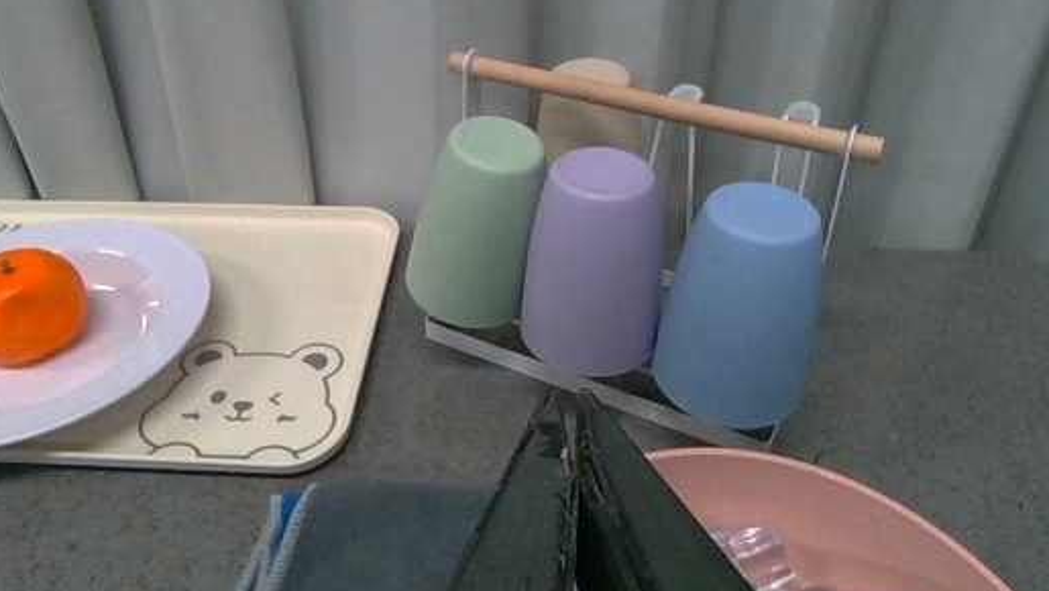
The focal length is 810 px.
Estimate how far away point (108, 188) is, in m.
0.670
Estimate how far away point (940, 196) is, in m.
0.635
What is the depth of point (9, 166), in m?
0.656
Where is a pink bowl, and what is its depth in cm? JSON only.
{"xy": [852, 539], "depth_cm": 31.6}
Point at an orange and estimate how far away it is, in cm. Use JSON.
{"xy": [19, 304], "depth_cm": 49.1}
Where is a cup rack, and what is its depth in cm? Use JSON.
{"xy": [630, 392], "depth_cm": 48.7}
